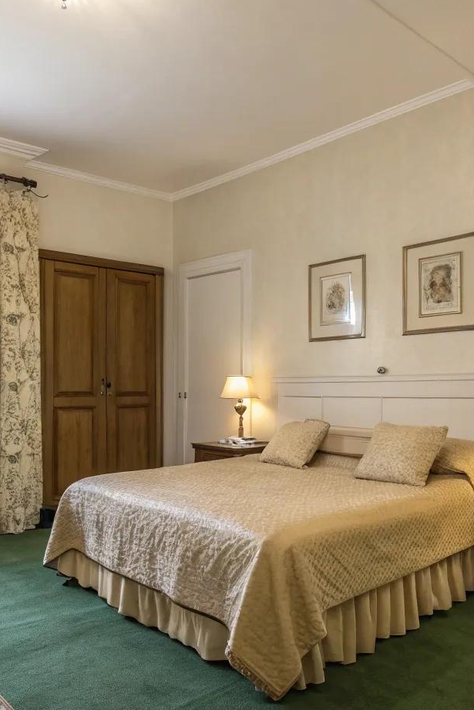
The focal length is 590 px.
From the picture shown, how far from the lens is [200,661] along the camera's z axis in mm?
2397

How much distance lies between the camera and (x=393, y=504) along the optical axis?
2.72 metres

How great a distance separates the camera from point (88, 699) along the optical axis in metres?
2.08

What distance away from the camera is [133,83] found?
3.85 m

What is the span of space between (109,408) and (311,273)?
2.21m

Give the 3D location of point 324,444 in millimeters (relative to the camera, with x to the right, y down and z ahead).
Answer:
(625, 649, 4193)

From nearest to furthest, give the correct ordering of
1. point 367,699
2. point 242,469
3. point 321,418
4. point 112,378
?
point 367,699, point 242,469, point 321,418, point 112,378

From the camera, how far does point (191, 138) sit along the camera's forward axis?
4705 millimetres

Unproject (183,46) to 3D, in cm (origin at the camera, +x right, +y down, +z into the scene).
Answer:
(-31, -173, 343)

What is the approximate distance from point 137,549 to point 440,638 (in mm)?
1441

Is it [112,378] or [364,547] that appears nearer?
[364,547]

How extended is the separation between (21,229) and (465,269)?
3.33 meters

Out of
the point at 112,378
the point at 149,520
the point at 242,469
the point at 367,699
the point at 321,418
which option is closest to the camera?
the point at 367,699

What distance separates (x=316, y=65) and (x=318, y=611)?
3.06 meters

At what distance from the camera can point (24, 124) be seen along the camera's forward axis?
4.44 meters

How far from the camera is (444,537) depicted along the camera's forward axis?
2883 millimetres

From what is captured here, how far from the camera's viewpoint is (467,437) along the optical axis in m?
3.71

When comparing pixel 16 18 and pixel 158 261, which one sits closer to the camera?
pixel 16 18

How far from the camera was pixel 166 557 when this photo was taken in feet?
8.34

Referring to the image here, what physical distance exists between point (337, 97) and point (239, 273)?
176 cm

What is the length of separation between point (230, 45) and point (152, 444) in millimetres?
3615

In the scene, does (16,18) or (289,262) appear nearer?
(16,18)

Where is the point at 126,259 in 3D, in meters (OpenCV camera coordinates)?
(-1.06, -0.90, 5.67)
